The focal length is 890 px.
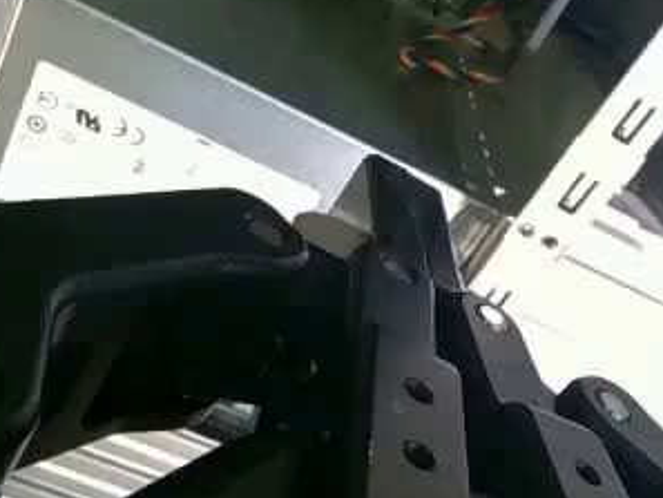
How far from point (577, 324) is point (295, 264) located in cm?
36.2

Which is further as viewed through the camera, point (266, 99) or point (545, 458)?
point (266, 99)

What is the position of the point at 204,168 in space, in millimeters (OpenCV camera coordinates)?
(-33, -21, 233)

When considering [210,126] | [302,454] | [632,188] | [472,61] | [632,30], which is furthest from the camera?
[632,188]

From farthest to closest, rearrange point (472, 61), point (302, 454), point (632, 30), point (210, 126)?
point (472, 61), point (210, 126), point (632, 30), point (302, 454)

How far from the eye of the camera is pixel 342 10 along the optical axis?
0.311 metres

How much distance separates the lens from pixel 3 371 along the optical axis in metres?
0.073

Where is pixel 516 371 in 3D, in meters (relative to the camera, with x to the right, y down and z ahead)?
(0.024, 0.016, 0.114)

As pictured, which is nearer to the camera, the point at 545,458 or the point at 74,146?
the point at 545,458

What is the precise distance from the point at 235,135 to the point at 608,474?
6.05 inches

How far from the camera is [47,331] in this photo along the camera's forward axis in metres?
0.081

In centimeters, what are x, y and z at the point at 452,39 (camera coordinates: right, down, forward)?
(4.3, -7.5, 31.1)

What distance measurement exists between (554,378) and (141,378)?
39.4cm

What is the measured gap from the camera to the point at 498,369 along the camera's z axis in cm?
11.2

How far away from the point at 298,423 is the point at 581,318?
36.7cm

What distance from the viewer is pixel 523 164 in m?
0.239

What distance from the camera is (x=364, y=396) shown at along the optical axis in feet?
0.288

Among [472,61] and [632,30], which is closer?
[632,30]

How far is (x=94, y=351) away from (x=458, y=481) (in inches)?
1.59

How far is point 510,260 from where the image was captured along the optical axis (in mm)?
226

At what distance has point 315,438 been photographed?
9.0 centimetres

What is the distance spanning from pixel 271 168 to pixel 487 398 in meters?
0.136

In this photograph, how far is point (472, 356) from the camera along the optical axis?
0.374ft
